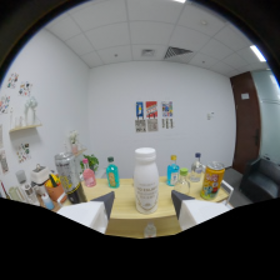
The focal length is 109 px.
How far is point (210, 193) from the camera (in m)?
0.209
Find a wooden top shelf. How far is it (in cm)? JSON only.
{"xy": [128, 203], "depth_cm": 25.3}
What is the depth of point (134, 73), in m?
1.850
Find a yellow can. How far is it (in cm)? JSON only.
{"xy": [213, 181], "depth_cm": 20.4}
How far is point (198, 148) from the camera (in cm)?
209.1
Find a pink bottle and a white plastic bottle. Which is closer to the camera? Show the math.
Pink bottle: pixel (89, 179), depth ≈ 31.9 cm
White plastic bottle: pixel (145, 181), depth ≈ 19.4 cm
Compare the depths: 19.4 < 31.9
Closer to the camera: white plastic bottle
